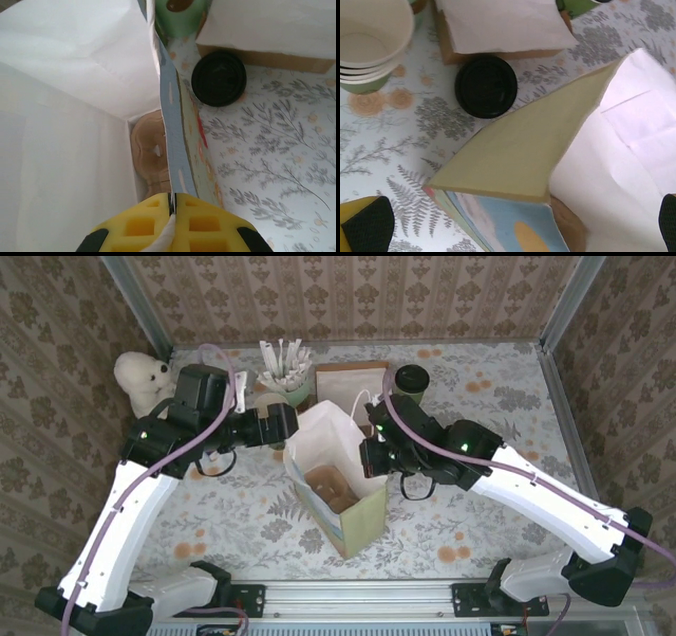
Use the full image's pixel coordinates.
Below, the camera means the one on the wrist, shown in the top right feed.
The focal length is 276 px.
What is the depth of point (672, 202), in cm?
8.7
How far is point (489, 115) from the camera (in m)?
0.397
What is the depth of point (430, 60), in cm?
39.9
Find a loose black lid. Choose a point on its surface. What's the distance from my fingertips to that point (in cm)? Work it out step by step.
Where the fingertips would meet: pixel (526, 207), depth ~ 9.4 cm
Loose black lid: pixel (485, 85), depth ~ 40.4 cm
Forward = object depth - fingertip depth = 40.4 - 9.4 = 31.0 cm
Right of the fingertips ~ -5.3 cm
Down from the fingertips ~ -6.5 cm
Straight-line distance = sqrt(forward**2 + right**2 + down**2) = sqrt(31.0**2 + (-5.3)**2 + (-6.5)**2) = 32.1 cm
